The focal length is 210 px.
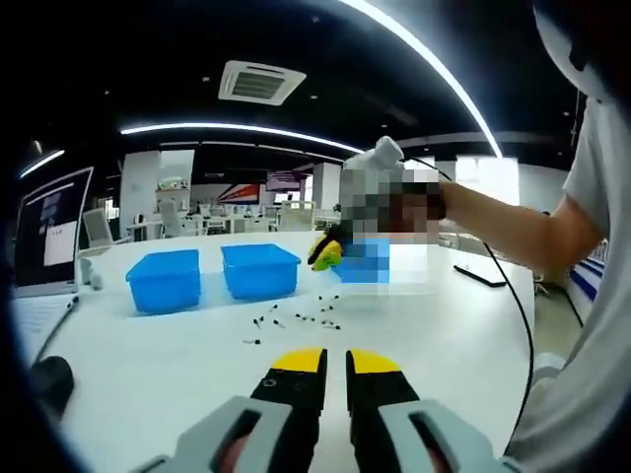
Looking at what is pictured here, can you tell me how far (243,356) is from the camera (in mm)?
171

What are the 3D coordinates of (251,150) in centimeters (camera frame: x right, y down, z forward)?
(-200.9, -270.2, 452.7)

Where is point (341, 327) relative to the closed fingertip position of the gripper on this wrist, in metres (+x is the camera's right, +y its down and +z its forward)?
(0.016, 0.036, 0.117)

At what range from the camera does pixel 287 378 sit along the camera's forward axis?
0.245 ft

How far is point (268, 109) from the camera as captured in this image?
8.754 feet

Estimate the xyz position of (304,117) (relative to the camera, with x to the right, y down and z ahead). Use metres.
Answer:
(-0.469, -2.451, 3.062)

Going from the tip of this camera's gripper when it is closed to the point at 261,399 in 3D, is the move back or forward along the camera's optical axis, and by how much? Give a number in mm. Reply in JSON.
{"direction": "back", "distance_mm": 65}

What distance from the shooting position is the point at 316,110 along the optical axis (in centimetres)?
282.9

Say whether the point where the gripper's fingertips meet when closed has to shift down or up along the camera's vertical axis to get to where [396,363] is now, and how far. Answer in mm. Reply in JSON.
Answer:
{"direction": "down", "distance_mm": 54}

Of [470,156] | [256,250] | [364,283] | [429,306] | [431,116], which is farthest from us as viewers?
[470,156]

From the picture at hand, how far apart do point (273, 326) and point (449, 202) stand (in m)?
0.28

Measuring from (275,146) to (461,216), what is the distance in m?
5.30

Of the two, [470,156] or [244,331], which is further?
[470,156]

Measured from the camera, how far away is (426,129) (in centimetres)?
315.3

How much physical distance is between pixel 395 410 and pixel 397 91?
10.547 feet

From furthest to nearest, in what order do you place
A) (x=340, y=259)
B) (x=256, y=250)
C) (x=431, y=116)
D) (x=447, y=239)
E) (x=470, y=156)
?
(x=470, y=156) → (x=431, y=116) → (x=447, y=239) → (x=256, y=250) → (x=340, y=259)

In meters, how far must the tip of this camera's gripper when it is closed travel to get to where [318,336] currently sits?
0.10

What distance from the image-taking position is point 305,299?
12.50 inches

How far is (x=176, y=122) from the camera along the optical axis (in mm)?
2337

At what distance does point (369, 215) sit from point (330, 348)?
0.17 m

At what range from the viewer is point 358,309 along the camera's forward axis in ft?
0.95

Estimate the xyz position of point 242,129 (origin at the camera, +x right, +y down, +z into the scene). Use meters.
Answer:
(-1.868, -2.670, 3.490)

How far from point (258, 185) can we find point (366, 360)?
532.8cm

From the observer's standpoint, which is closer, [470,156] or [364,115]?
[364,115]

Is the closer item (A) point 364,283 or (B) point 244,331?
(B) point 244,331

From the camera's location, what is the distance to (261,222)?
3.30m

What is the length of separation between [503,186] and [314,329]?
4.92m
